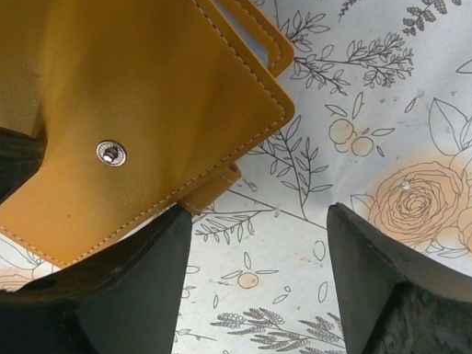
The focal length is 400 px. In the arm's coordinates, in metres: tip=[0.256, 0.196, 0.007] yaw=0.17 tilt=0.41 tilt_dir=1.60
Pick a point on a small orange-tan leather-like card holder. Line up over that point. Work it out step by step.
Small orange-tan leather-like card holder: pixel (114, 55)
Spot straight below the gripper: (257, 204)
Error right in the image ≈ -0.037 m
Error up in the image ≈ 0.062 m
Image right, in the arm's axes = (cos(yaw), sin(yaw)) = (cos(0.17), sin(0.17)) = (0.986, 0.169)
Image up, in the arm's axes = (-sin(yaw), cos(yaw)) = (-0.169, 0.986)
Move = error right * image right + error up * image up = -0.037 * (0.986, 0.169) + 0.062 * (-0.169, 0.986) = (-0.047, 0.055) m
New position = tip + move = (0.256, 0.196) + (-0.047, 0.055) = (0.209, 0.251) m
Distance to move = sqrt((-0.047)^2 + 0.055^2) = 0.072 m
Lined up before moving (within 0.02 m)? 0.072 >= 0.02, so no
